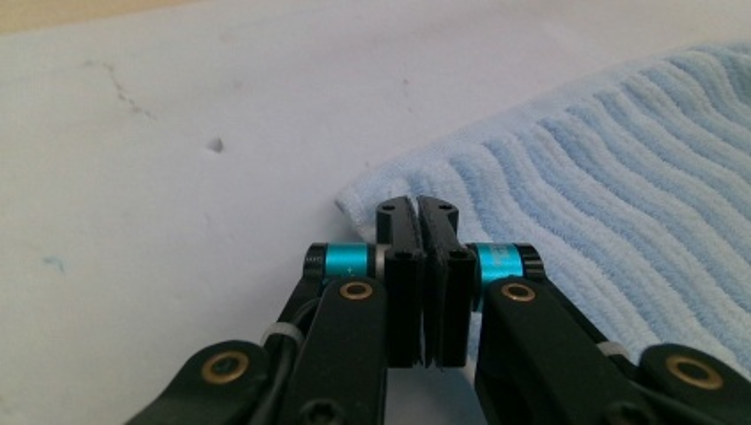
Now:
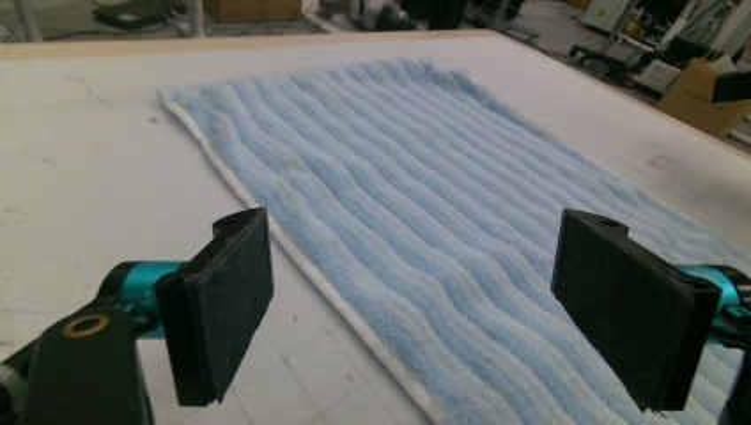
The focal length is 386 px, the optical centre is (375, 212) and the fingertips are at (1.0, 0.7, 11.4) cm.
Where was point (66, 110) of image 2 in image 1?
[85, 136]
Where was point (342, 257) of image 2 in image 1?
out of view
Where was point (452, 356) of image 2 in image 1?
out of view
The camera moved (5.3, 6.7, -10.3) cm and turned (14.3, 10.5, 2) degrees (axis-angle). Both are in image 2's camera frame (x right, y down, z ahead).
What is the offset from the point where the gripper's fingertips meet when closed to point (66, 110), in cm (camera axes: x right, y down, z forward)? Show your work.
Match in image 1: (85, 136)
Lens distortion: small
Corrected for the turn = (85, 136) rotated by (-14.3, -10.5, -2) degrees = (-40, 242)
Shift in y = 242 - 110 = 132 px
Pixels from centre = 242 - 212 = 30 px
Depth = (focal length × move down - pixels from centre × move ahead) / shift = (386 × 6.7 - 30 × (-10.3)) / 132 = (2586.2 - (-309)) / 132 = 2895.2 / 132 = 21.9 cm
Right of the camera ≈ -17.8 cm
Down from the camera ≈ -5.9 cm
Offset = (right, down, depth) - fingertips = (-17.8, -5.9, 21.9) - (1.0, 0.7, 11.4) = (-18.8, -6.6, 10.5) cm
Between the fingers? no
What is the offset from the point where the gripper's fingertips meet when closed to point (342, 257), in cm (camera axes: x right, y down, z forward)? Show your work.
Match in image 1: out of view, so can't triangulate
Depth by eye ≈ 18.2 cm
Right of the camera = (x - centre x) × depth / focal length = (342 - 375) × 18.2 / 386 = -1.6 cm
Down from the camera = (y - centre y) × depth / focal length = (257 - 212) × 18.2 / 386 = 2.1 cm
Offset = (right, down, depth) - fingertips = (-1.6, 2.1, 18.2) - (1.0, 0.7, 11.4) = (-2.6, 1.4, 6.8) cm
Between the fingers? no
